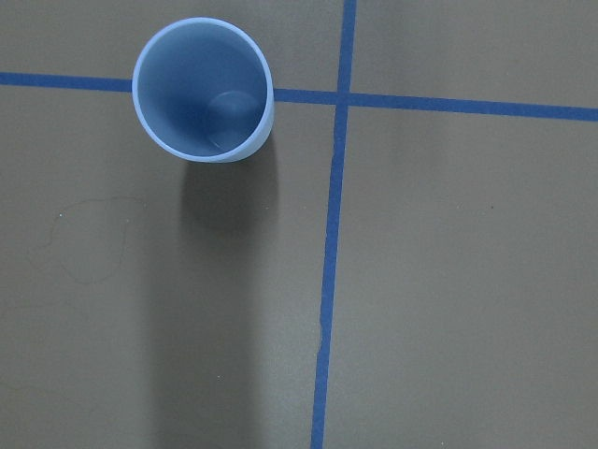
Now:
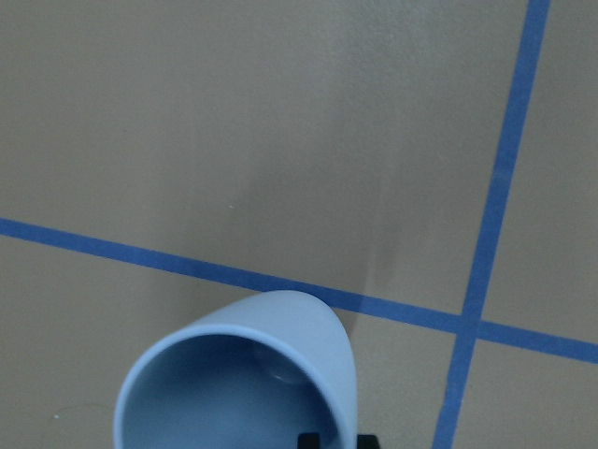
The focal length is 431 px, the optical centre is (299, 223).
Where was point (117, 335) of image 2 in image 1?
[102, 143]
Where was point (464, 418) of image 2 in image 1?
[348, 161]
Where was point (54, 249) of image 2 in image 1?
[48, 86]
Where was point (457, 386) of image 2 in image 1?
[340, 140]
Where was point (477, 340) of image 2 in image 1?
[349, 107]
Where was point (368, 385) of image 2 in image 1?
[283, 150]
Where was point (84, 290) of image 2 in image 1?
[74, 114]
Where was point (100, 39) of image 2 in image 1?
out of view
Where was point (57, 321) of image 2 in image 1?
[55, 140]
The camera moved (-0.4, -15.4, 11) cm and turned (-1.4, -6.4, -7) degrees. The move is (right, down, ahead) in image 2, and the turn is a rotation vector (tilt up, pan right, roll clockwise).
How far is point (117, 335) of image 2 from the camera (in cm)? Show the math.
Match in image 1: (102, 143)
Lens distortion: small
With the camera's turn undone = (102, 143) rotated by (1.4, 6.4, 7) degrees = (168, 116)
Parallax in y = 116 - 335 = -219 px
Pixels from centre = 116 - 223 = -107 px
Depth = (focal length * move down - pixels from centre * move ahead) / parallax = (431 * (-15.4) - (-107) * 11) / (-219) = (-6637.4 - (-1177)) / (-219) = -5460.4 / (-219) = 24.9 cm
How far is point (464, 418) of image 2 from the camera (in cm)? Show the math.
Match in image 1: (348, 161)
Lens distortion: small
With the camera's turn undone = (348, 161) rotated by (1.4, 6.4, 7) degrees = (406, 158)
Parallax in y = 158 - 418 = -260 px
Pixels from centre = 158 - 223 = -65 px
Depth = (focal length * move down - pixels from centre * move ahead) / parallax = (431 * (-15.4) - (-65) * 11) / (-260) = (-6637.4 - (-715)) / (-260) = -5922.4 / (-260) = 22.8 cm
